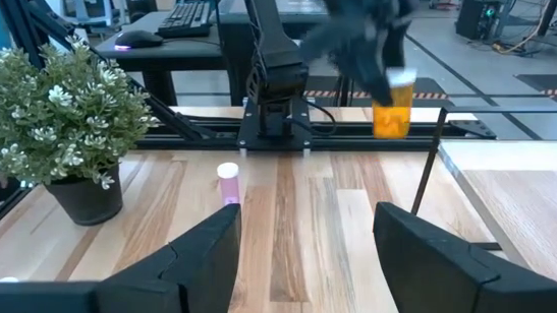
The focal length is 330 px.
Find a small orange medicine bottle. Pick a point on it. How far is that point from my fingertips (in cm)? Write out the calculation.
Where the fingertips would meet: at (310, 216), depth ≈ 10.9 cm
Small orange medicine bottle: at (393, 114), depth ≈ 36.1 cm
Ahead = object depth - fingertip depth = 36.1 - 10.9 = 25.2 cm
Right of the fingertips ≈ 11.6 cm
Down from the fingertips ≈ -7.0 cm
Total distance = sqrt(ahead^2 + right^2 + down^2) = sqrt(25.2^2 + 11.6^2 + (-7.0)^2) = 28.6 cm
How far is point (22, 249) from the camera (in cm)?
39.3
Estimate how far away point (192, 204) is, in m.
0.46
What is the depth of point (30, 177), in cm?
31.6
